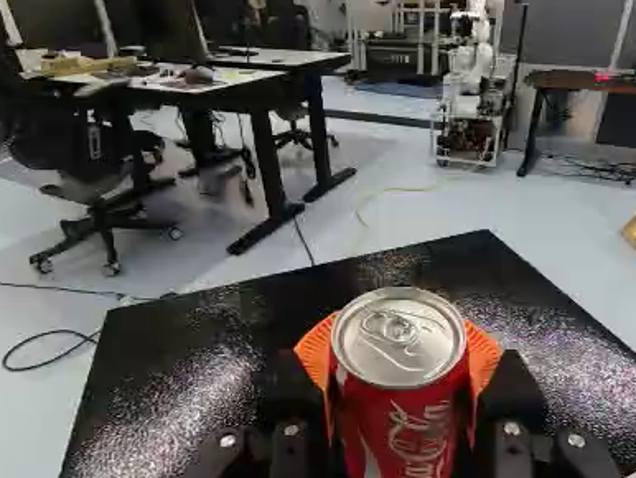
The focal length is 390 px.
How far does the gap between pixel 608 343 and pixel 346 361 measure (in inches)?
12.56

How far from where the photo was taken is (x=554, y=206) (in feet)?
7.407

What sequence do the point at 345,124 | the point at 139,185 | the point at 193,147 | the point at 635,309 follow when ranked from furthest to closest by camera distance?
the point at 345,124, the point at 193,147, the point at 139,185, the point at 635,309

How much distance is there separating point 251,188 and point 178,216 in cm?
52.0

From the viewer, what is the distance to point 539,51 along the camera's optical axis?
9.342 ft

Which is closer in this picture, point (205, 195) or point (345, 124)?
point (205, 195)

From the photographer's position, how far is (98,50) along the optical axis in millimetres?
2538

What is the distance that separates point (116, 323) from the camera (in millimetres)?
446

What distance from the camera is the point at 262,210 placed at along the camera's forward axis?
8.296 ft

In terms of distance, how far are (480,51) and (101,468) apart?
115.86 inches

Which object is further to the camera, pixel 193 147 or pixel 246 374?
pixel 193 147

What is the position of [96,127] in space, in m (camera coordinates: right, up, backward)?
(-0.843, 0.426, -1.776)

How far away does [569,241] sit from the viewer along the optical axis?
6.232ft

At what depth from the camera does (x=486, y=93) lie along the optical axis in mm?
2795

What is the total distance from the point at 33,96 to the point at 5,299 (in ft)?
2.832

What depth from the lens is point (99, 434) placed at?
0.328 m

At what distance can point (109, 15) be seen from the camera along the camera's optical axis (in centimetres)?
243.0

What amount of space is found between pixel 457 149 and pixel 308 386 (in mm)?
3009

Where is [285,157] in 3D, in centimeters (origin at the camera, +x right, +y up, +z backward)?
(-23.0, 63.7, -330.3)

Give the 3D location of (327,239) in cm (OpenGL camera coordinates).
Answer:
(5.8, -0.9, -214.7)

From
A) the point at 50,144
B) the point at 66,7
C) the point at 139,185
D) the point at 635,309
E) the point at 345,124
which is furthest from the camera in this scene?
the point at 345,124

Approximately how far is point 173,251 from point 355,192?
1.155m
